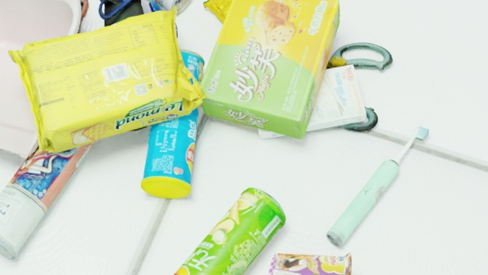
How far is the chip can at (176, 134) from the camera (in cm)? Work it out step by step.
Opposite edges: (188, 50), (163, 198)
True size parallel to the image plane ≈ 21.8 cm
Apparent size = √((188 - 163)² + (198 - 50)²) = 150 px
Focal length ≈ 760 px
Distance = focal length × true size / apparent size = 760 × 21.8 / 150 = 110.5 cm
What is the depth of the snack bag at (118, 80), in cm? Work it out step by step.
Opposite edges: (29, 102), (181, 57)
True size parallel to the image plane ≈ 22.0 cm
Apparent size = √((181 - 29)² + (102 - 57)²) = 159 px
Distance = focal length × true size / apparent size = 760 × 22.0 / 159 = 105.2 cm
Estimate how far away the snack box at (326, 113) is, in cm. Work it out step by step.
Opposite edges: (257, 132), (366, 112)
True size parallel to the image plane ≈ 16.3 cm
Apparent size = √((366 - 257)² + (132 - 112)²) = 111 px
Distance = focal length × true size / apparent size = 760 × 16.3 / 111 = 111.6 cm
